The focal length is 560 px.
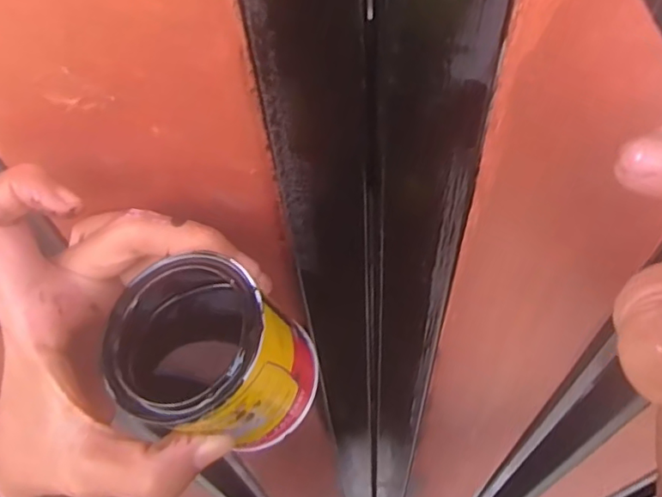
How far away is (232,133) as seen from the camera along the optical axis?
0.193 metres

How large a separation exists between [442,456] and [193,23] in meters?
0.478

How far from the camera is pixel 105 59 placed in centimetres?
16.6

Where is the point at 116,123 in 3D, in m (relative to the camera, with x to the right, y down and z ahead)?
(-0.071, -0.041, 0.186)

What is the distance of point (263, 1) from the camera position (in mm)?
152

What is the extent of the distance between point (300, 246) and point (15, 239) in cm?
11.0

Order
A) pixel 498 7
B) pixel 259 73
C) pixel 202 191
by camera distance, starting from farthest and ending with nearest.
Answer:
pixel 202 191 → pixel 259 73 → pixel 498 7

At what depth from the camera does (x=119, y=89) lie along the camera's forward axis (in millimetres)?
176

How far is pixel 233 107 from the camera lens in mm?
183

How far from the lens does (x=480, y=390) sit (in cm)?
40.4

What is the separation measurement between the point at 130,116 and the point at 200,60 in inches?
1.38

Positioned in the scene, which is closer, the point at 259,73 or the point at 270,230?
the point at 259,73

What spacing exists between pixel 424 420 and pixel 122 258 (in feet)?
1.051

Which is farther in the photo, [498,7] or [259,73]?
[259,73]

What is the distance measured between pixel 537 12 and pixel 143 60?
112mm

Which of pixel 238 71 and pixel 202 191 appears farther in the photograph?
pixel 202 191

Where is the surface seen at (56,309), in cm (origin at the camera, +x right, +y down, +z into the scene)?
(-9.5, 2.1, 19.4)

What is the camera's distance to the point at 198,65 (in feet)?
0.554

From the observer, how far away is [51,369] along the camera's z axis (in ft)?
0.635

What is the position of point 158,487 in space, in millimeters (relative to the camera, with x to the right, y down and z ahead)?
(-55, 76, 180)

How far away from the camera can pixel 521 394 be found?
0.407 m

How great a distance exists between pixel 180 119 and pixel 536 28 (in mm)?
113

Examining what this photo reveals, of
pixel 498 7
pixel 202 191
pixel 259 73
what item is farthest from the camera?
pixel 202 191
